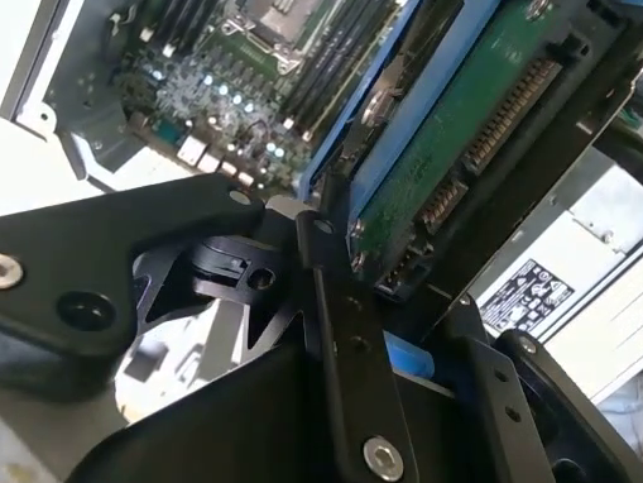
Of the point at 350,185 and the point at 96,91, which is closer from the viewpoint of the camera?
the point at 350,185

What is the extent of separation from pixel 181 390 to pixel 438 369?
0.611 metres

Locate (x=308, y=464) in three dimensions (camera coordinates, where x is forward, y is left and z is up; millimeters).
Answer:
(70, 2, -31)

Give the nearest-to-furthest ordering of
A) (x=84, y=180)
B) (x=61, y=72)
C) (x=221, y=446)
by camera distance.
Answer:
(x=221, y=446) → (x=61, y=72) → (x=84, y=180)

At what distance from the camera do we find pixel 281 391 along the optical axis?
79 mm

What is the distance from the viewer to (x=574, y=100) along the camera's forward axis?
94mm

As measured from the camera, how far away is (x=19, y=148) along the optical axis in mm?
333

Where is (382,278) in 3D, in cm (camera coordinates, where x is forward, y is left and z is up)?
(11.6, -1.4, -0.9)

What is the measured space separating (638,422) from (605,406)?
75mm

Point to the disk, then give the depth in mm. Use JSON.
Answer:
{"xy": [474, 140], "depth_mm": 103}

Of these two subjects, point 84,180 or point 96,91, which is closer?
point 84,180

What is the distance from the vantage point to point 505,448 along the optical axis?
0.254 ft

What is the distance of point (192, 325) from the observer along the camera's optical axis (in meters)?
0.604

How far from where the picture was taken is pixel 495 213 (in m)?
0.105

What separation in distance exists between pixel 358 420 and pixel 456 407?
0.032 meters

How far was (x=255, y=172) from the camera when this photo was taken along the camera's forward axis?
49.0 centimetres

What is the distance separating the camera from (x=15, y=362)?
6.5 cm

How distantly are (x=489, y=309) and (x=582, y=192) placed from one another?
111mm
